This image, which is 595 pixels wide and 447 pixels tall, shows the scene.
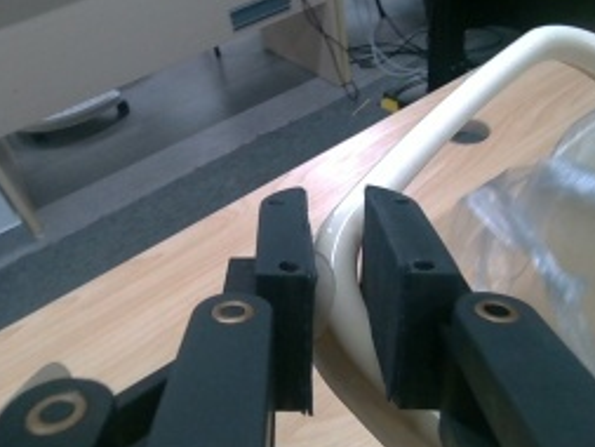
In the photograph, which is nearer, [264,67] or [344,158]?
[344,158]

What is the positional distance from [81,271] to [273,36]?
1254 mm

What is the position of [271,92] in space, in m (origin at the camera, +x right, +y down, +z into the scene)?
(-0.099, -0.492, 1.901)

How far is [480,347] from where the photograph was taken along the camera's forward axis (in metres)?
0.07

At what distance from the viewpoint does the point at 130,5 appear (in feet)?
4.35

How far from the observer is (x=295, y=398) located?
8.2 centimetres

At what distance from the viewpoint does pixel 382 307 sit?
8.5 cm

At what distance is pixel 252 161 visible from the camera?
5.245ft

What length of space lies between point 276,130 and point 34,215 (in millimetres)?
793

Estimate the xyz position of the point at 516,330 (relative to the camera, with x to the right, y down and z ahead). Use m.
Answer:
(0.029, 0.014, 0.068)

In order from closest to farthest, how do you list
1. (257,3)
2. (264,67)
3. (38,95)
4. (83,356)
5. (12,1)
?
(83,356) < (12,1) < (38,95) < (257,3) < (264,67)

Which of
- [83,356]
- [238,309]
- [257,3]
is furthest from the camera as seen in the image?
[257,3]

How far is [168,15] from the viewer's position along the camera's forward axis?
4.582ft

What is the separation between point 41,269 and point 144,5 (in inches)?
30.40

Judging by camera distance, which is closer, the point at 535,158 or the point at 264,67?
the point at 535,158

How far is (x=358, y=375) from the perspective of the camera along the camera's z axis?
0.09 m

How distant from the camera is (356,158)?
0.54 m

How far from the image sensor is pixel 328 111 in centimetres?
174.4

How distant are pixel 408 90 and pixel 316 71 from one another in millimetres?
373

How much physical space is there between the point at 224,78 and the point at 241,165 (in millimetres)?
623

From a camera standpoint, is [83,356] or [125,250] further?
[125,250]

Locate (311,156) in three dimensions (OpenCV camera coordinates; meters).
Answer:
(0.042, -0.207, 1.569)
